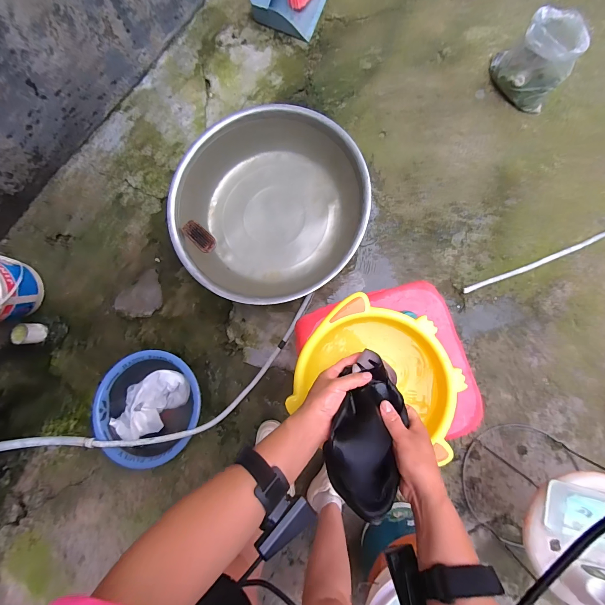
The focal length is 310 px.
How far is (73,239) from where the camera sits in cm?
121.7

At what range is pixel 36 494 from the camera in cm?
101.7

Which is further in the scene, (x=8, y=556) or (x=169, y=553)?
(x=8, y=556)

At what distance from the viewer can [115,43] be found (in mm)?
1066

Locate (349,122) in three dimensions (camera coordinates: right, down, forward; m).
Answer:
(0.180, -0.685, 1.167)

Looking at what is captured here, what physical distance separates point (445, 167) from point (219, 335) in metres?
1.026

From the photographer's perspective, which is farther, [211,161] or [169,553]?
[211,161]

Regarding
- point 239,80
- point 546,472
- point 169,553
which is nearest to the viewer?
point 169,553

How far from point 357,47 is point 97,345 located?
5.055 ft

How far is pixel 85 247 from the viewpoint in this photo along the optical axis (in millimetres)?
1222

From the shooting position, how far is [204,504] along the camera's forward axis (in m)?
0.291

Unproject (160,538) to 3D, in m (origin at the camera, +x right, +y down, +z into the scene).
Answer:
(-0.123, 0.205, 0.267)

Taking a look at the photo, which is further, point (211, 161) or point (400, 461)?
point (211, 161)

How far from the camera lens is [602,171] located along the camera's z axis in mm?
1050

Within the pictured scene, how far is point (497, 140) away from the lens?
1105 millimetres

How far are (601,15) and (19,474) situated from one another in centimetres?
259.8

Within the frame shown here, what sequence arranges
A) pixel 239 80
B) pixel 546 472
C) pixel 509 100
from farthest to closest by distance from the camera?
pixel 239 80 → pixel 509 100 → pixel 546 472

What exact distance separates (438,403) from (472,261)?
72.7cm

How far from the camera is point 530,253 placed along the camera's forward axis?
104.4 cm

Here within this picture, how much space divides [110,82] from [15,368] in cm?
115.9

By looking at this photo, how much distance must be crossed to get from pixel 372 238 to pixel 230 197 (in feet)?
1.775

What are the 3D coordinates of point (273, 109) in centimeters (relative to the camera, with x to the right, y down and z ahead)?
(-9.8, -64.2, 102.2)

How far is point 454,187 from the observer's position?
1091 millimetres
